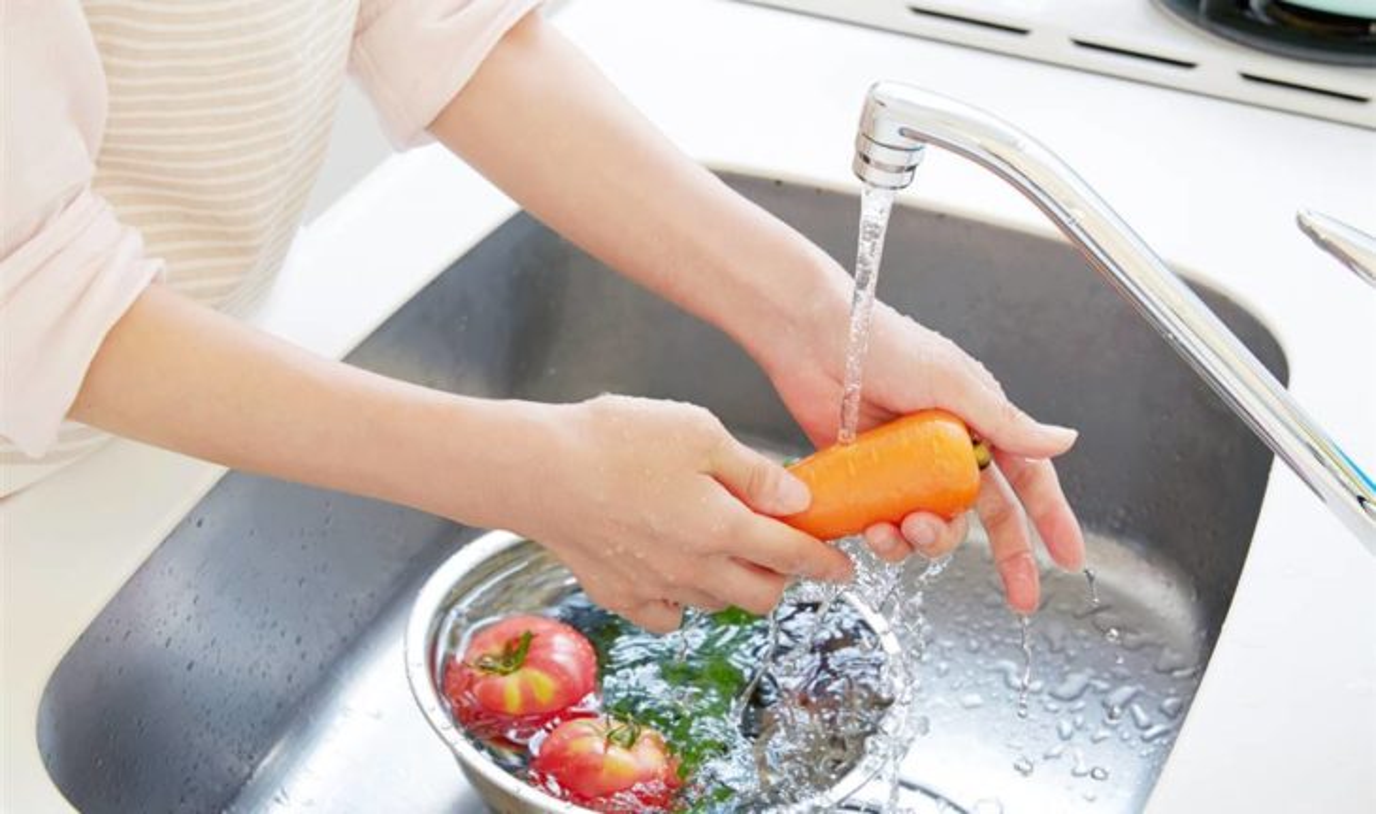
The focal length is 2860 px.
[request] check: width of the orange carrot located at column 892, row 475 < 2.4cm?
A) Yes
B) No
[reply] B) No
[request] Teleop here, how wide is the faucet spout located at column 1122, row 268 so I can set the jaws?
A) 2cm
B) 1cm
[reply] A) 2cm
[request] How far from the camera would you say the faucet spout located at column 1122, row 268 is?
A) 82cm
B) 117cm
C) 40cm
D) 58cm
[reply] B) 117cm
[request] Can you estimate how wide the red tomato located at column 519, row 677 actually is?
A) 4cm
B) 7cm
[reply] B) 7cm
